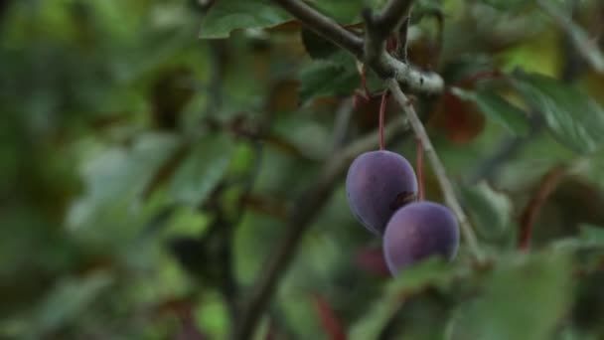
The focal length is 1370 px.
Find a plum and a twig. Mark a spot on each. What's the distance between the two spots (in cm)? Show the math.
Plum: at (379, 187), depth ~ 45.7 cm
Twig: at (437, 170), depth ~ 42.7 cm
Difference across the image ~ 1.7 cm
Depth difference = 45.7 - 42.7 = 3.0 cm
Distance = sqrt(difference across the image**2 + depth difference**2) = sqrt(1.7**2 + 3.0**2) = 3.4 cm
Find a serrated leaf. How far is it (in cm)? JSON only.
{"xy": [496, 108], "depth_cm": 52.1}
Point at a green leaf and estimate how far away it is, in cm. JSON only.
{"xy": [120, 177], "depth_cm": 70.5}
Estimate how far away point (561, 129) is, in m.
0.529
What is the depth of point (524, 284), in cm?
37.4
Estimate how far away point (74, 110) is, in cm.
98.3
